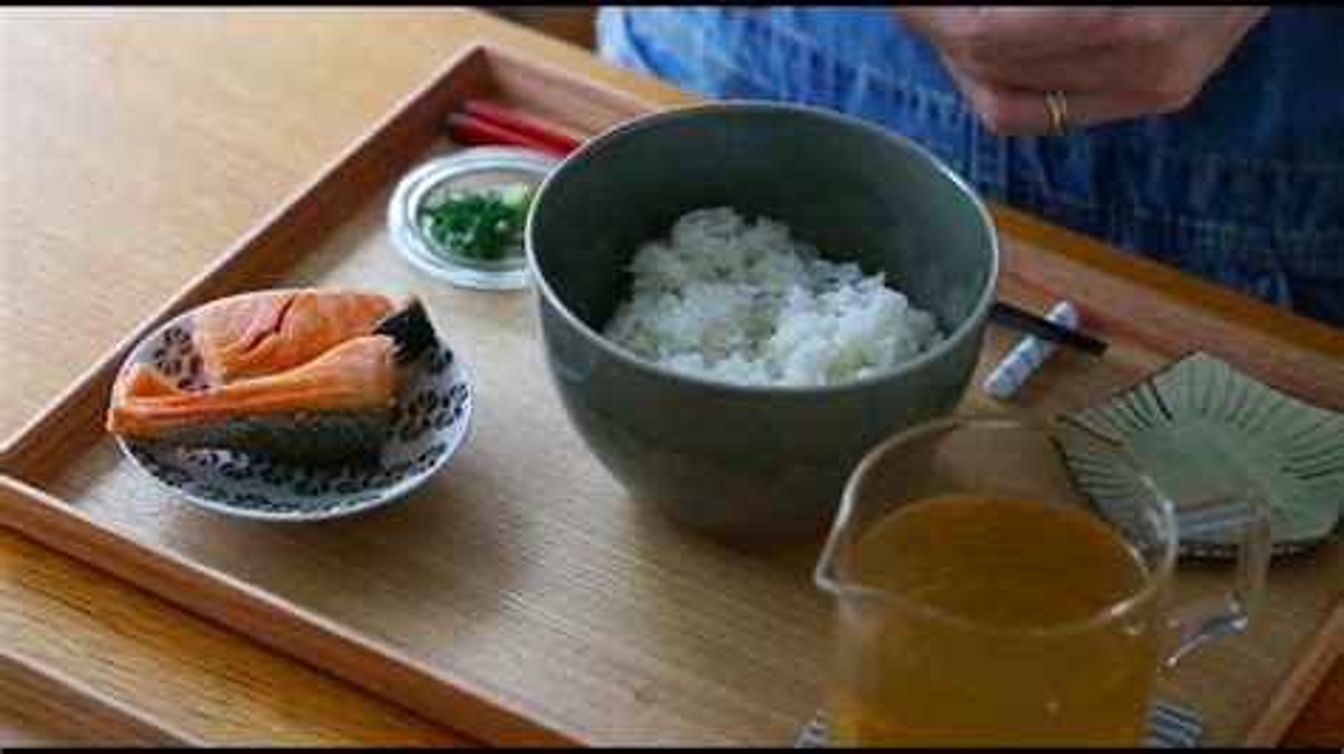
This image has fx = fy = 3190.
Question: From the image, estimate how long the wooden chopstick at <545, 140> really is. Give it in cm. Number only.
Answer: 24.6

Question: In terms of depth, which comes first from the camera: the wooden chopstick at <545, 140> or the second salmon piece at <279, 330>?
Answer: second salmon piece

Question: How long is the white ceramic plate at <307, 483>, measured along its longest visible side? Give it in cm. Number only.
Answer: 10.3

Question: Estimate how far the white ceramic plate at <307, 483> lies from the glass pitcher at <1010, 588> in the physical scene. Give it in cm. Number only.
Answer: 22.9

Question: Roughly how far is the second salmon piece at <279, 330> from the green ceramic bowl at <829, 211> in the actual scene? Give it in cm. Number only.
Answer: 17.9

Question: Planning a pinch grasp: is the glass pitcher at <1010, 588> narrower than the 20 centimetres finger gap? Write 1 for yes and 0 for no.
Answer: 1

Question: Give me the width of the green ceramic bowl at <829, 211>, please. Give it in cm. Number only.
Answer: 14.0

